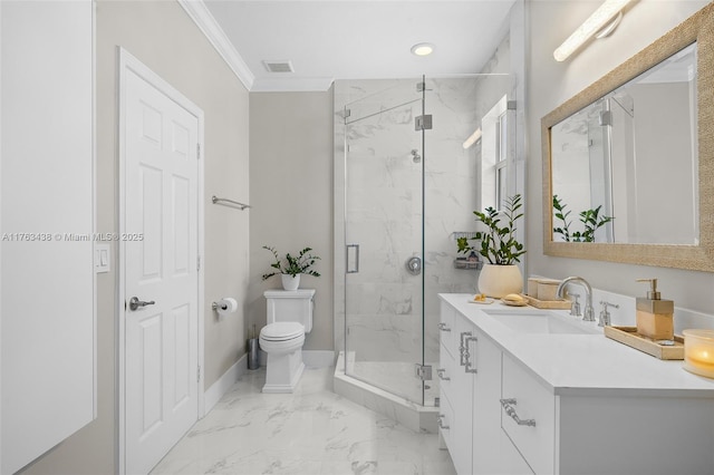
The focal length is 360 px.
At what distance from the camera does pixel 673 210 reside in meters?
1.07

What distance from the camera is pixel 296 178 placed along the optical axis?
3.32 metres

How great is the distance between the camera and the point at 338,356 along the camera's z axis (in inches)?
125

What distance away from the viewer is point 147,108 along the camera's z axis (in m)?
1.78

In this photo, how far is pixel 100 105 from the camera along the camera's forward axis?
4.82ft

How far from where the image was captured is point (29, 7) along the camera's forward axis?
1.06 m

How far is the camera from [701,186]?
98 cm

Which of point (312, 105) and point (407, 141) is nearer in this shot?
point (407, 141)

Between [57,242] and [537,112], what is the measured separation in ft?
7.50

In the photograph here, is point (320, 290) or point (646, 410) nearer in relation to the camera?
point (646, 410)

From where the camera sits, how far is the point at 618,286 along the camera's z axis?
1.34 m

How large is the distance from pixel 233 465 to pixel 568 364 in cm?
173

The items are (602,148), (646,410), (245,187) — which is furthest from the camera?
(245,187)

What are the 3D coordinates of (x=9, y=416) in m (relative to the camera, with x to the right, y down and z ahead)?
(-0.98, 0.51, 1.00)

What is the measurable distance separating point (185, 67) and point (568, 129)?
2156 millimetres

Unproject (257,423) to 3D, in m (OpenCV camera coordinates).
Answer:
(-0.63, 1.17, 2.25)

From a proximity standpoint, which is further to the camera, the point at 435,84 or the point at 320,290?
the point at 320,290

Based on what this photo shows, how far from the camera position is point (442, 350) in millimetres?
1856

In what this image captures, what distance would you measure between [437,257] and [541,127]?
99 cm

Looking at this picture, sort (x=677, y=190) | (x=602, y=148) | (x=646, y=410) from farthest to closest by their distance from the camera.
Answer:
(x=602, y=148), (x=677, y=190), (x=646, y=410)

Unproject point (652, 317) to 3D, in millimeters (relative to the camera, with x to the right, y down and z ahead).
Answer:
(814, 220, 981)

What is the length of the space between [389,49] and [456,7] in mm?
620

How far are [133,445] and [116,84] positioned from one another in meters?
1.64
